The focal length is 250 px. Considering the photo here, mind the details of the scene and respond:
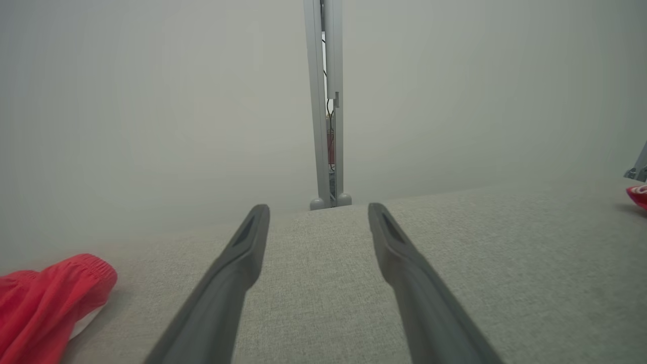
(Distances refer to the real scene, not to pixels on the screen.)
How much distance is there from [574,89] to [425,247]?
29.06 inches

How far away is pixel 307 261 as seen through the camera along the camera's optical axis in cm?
25.7

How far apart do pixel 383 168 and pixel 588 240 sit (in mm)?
434

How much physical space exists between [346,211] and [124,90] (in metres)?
0.503

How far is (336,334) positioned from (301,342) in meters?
0.027

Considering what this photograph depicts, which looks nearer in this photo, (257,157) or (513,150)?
(257,157)

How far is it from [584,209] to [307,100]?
0.501 meters

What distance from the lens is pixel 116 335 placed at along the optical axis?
0.628 feet

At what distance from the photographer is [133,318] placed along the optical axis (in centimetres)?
20.5

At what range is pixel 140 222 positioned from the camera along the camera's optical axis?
0.607 m

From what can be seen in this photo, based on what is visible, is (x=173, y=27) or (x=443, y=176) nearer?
(x=173, y=27)

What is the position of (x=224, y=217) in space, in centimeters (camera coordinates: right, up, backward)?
(-25.4, -6.1, -63.4)

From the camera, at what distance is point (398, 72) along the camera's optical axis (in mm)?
549

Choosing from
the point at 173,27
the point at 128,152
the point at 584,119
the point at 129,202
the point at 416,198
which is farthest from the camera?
the point at 584,119

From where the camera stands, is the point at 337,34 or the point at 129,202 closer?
the point at 337,34

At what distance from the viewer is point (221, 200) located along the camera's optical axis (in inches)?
24.14

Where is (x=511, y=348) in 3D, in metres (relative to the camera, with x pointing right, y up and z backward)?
(0.127, -0.105, -0.162)

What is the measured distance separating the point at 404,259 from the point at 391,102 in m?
0.570

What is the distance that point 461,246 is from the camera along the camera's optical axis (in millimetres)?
258

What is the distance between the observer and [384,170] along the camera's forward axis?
65.4 cm

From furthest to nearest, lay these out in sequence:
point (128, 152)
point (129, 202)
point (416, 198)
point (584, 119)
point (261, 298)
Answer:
point (584, 119) > point (129, 202) > point (128, 152) > point (416, 198) > point (261, 298)

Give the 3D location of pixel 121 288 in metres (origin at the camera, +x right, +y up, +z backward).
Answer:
(-0.202, -0.095, -0.240)

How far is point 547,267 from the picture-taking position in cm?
22.4
